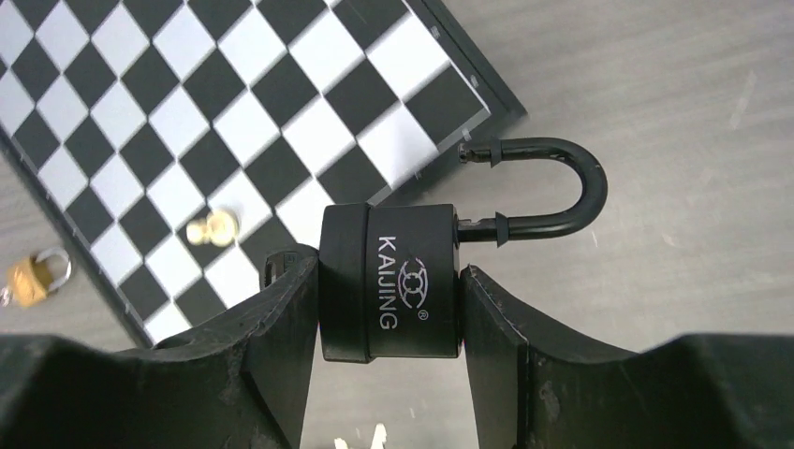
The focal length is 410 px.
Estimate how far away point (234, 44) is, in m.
0.257
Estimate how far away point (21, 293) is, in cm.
33.4
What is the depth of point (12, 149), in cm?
30.8
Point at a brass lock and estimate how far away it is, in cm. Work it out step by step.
Pixel: (31, 282)
Endpoints: (22, 259), (45, 297)
Apparent size = √((45 - 22)² + (297 - 259)²) = 44 px
True size ≈ 3.8 cm
Depth = focal length · true size / apparent size = 410 · 3.8 / 44 = 35.4 cm
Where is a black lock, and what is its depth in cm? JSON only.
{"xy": [389, 247], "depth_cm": 13.7}
